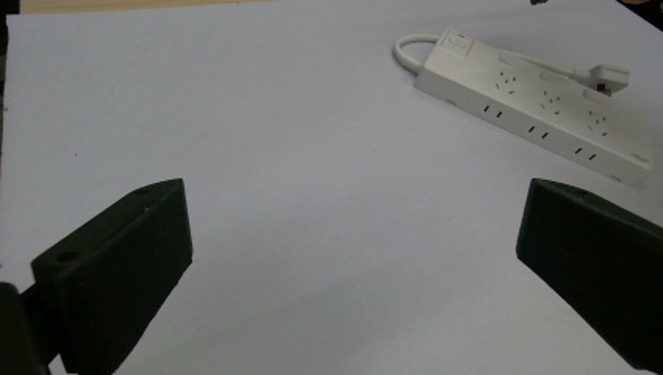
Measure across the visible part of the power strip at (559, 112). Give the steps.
True span ~ 25.0 cm
Edge pixels: (402, 39), (649, 154)
Apparent span = sqrt((649 - 402)**2 + (154 - 39)**2) = 272 px
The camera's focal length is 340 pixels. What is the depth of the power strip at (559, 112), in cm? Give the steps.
Depth = focal length * true span / apparent span = 340 * 25.0 / 272 = 31.2 cm
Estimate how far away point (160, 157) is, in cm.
23.5
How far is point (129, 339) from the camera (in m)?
0.068
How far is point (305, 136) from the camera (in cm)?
26.9
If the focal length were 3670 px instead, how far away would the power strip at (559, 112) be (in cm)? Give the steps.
Depth = focal length * true span / apparent span = 3670 * 25.0 / 272 = 337.3 cm
